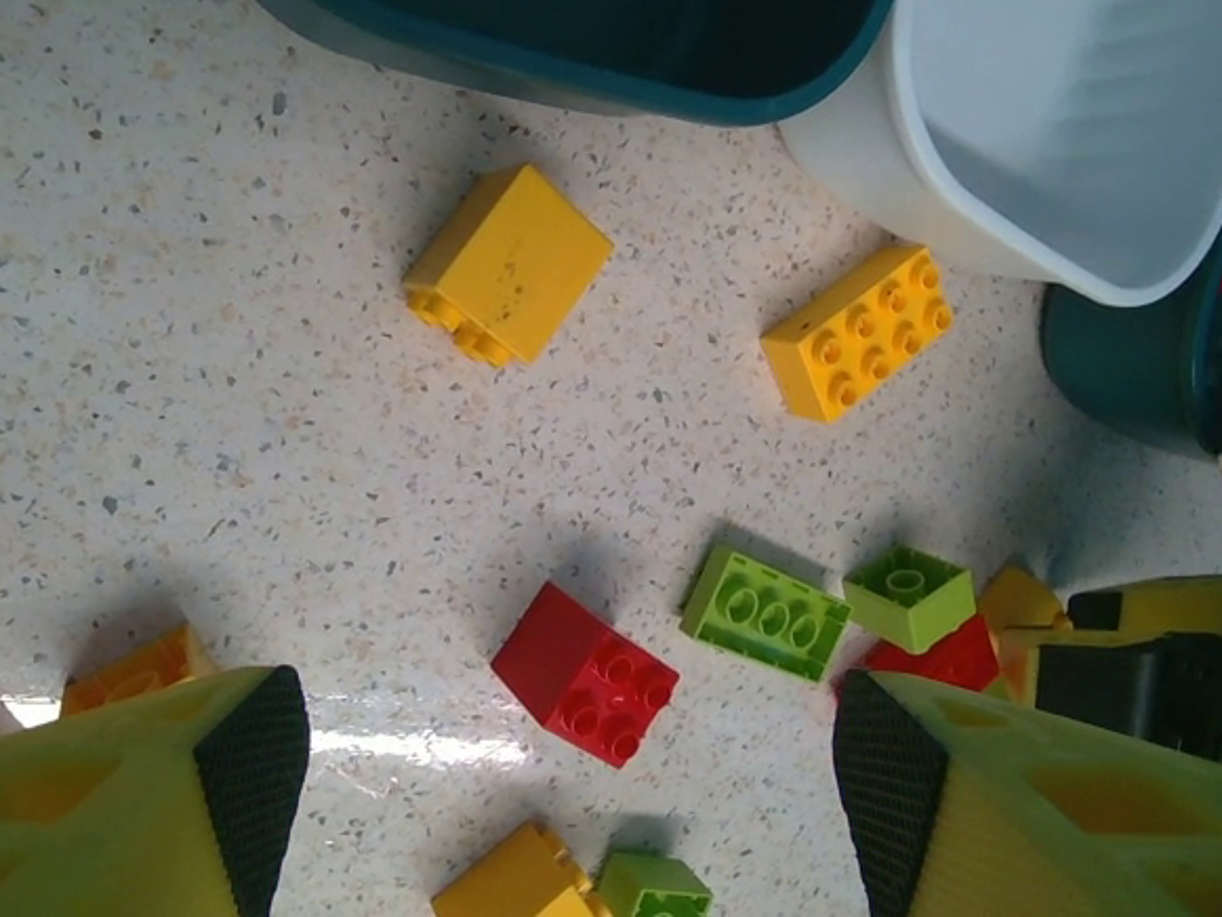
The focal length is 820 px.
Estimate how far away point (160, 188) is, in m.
0.190
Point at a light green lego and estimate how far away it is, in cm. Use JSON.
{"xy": [640, 884], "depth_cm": 26.2}
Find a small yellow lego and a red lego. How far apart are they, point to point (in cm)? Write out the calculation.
Small yellow lego: at (514, 255), depth ≈ 19.7 cm
Red lego: at (594, 690), depth ≈ 22.0 cm
Gap in the image plane ≈ 11.5 cm
Depth gap = 22.0 − 19.7 = 2.3 cm
Straight-line distance = √(gap in the image plane² + depth gap²) = √(11.5² + 2.3²) = 11.7 cm
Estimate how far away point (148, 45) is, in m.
0.184
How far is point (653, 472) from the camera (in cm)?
26.4
